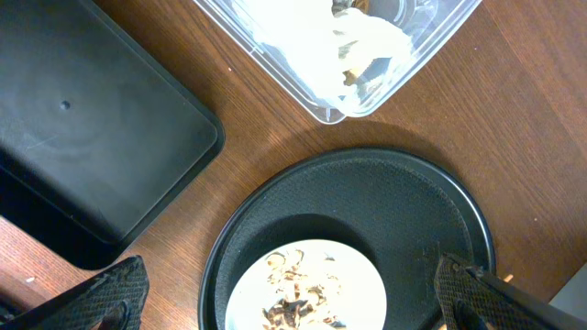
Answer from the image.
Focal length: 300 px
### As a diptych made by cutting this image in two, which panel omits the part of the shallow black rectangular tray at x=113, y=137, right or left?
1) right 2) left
1) right

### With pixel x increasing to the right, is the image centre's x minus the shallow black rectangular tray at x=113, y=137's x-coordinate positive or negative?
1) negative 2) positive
2) positive

